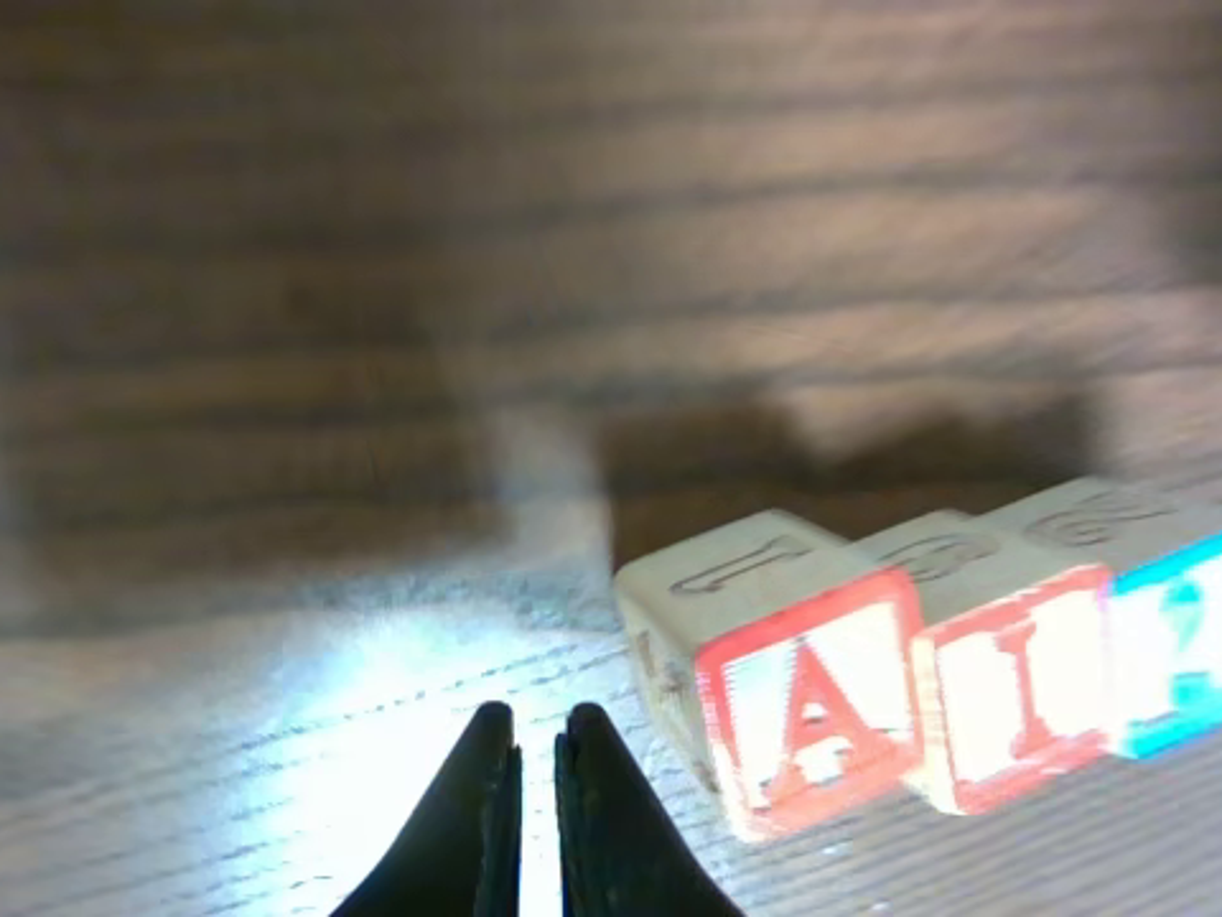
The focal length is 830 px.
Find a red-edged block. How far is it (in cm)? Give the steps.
Location: (1011, 648)
Edges: (977, 523), (1034, 787)
Size in pixels = sqrt((1034 - 977)^2 + (787 - 523)^2) = 270 px
Physical size ≈ 3.8 cm
Depth = focal length * physical size / size in pixels = 830 * 3.8 / 270 = 11.7 cm
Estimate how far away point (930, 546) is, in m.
0.126
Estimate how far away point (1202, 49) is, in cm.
13.6
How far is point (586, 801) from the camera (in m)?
0.072
